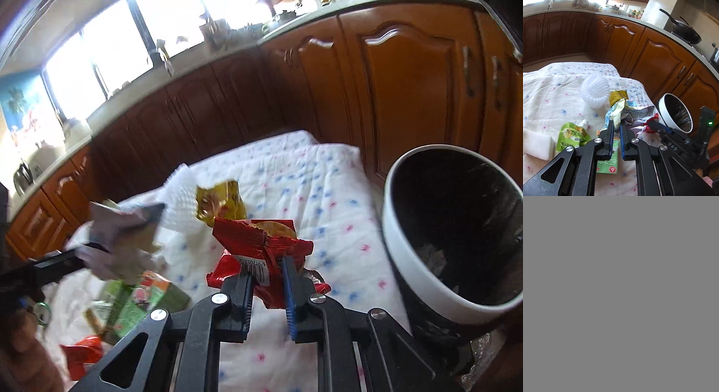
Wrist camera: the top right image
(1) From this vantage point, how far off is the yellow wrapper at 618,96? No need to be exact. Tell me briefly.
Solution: In camera coordinates, the yellow wrapper at 618,96 has a depth of 0.23 metres.
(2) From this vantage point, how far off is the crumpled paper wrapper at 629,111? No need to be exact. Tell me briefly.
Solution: In camera coordinates, the crumpled paper wrapper at 629,111 has a depth of 0.12 metres.
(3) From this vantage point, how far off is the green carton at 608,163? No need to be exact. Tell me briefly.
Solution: In camera coordinates, the green carton at 608,163 has a depth of 0.13 metres.
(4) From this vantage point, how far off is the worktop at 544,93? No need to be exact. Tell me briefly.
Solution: In camera coordinates, the worktop at 544,93 has a depth of 0.19 metres.
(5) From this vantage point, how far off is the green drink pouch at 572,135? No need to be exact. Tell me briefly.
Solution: In camera coordinates, the green drink pouch at 572,135 has a depth of 0.14 metres.
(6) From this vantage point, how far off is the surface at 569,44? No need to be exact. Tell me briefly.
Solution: In camera coordinates, the surface at 569,44 has a depth of 1.02 metres.
